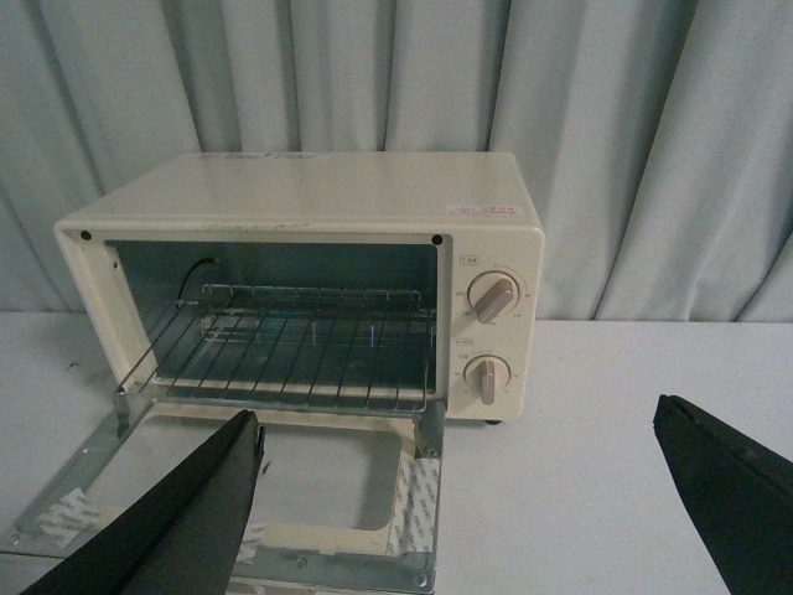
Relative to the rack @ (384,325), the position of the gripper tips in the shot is lower.
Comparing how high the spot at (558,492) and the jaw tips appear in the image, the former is lower.
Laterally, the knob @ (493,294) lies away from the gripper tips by 5.9 cm to the right.
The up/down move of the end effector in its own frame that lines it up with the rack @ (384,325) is 21.3 cm down.
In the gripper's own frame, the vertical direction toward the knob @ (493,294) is down.
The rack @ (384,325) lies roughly 42.6 cm from the fingertips.
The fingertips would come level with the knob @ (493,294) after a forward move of 22.9 cm.
